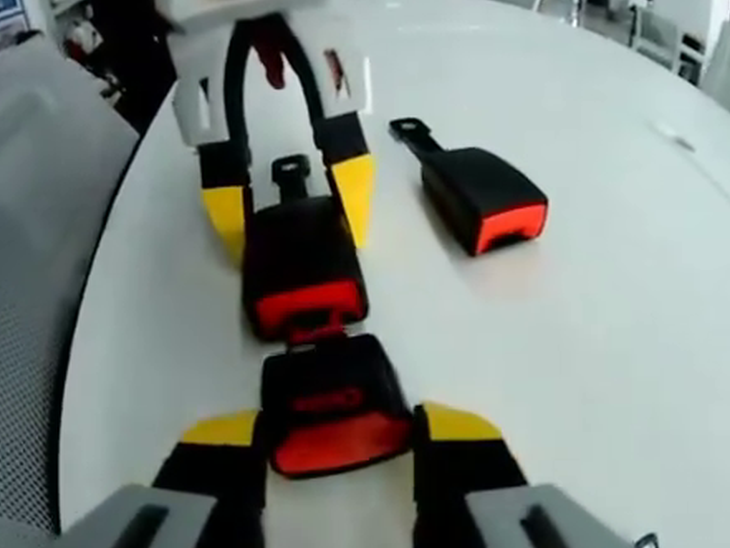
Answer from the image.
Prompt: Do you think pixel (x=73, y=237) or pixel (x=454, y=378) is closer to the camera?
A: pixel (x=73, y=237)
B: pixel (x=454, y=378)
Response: B

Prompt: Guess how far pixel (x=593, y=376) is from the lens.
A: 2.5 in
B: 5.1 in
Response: B

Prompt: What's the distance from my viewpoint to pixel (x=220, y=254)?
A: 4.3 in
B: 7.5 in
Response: B

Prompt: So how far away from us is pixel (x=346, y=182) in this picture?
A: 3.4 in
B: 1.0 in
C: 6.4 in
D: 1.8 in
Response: C

